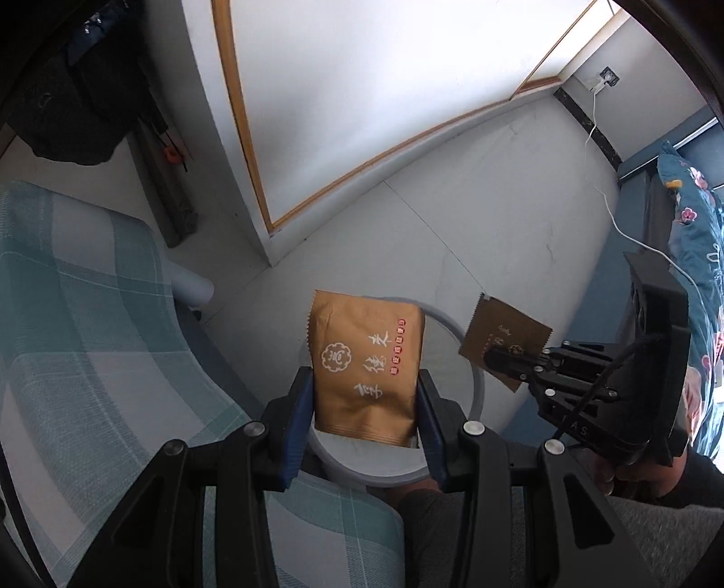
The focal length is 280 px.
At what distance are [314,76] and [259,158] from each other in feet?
0.312

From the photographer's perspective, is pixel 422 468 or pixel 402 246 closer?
pixel 422 468

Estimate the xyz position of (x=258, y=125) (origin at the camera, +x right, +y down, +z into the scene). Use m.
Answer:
(-0.087, -0.155, 0.187)

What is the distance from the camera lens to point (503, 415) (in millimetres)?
520

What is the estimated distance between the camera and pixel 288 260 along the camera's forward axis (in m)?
0.497

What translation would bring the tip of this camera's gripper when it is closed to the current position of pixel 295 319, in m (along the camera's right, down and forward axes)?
(-0.116, -0.016, 0.353)

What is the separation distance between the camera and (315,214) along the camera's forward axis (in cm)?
43.7

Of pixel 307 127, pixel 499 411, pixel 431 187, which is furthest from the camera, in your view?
pixel 431 187

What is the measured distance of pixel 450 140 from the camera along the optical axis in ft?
2.031

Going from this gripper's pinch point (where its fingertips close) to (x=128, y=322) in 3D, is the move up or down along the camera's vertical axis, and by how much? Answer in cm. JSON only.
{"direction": "up", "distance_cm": 2.4}

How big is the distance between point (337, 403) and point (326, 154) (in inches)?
12.28

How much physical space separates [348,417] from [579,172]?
1.214 m

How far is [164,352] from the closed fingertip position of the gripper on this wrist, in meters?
0.172

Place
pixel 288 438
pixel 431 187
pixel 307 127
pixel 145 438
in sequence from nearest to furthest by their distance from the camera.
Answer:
1. pixel 288 438
2. pixel 145 438
3. pixel 307 127
4. pixel 431 187

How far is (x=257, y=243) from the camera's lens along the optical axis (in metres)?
0.413

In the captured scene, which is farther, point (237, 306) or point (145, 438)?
point (237, 306)

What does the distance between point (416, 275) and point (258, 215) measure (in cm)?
32.6

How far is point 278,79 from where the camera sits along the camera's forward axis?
0.500 ft

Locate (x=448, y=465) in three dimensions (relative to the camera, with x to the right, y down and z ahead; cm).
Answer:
(2.4, 4.4, 6.7)

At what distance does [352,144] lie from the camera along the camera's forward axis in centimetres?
33.4

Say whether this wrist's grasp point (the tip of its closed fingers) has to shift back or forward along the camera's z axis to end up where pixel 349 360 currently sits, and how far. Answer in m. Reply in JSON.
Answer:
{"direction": "back", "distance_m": 0.019}

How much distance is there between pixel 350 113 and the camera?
0.857ft

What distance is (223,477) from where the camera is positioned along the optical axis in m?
0.055

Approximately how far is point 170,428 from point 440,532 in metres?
0.250

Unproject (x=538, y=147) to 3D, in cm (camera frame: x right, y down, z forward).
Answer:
(61.3, -55.7, 70.2)

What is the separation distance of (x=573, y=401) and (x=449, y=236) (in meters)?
0.488

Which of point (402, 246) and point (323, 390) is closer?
point (323, 390)
